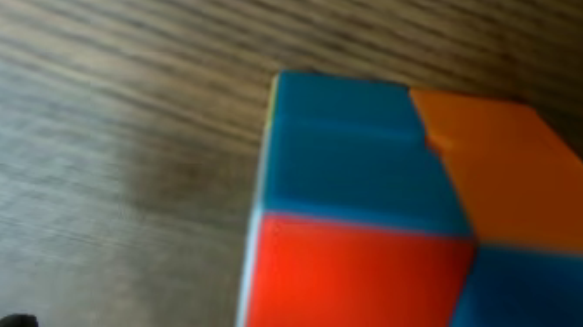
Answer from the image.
Query: how far is it the cube located at (x=434, y=266) to the spot at pixel (x=72, y=4)
Answer in a sentence.
Result: The distance is about 3.1 inches.
Query: how far is it the spot at pixel (x=93, y=2) to the spot at pixel (x=110, y=277)
Answer in a sentence.
Result: The distance is about 2.4 inches.
Query: how far is it the spot at pixel (x=87, y=183) to the spot at pixel (x=120, y=28)
Answer in a sentence.
Result: The distance is about 1.3 inches.
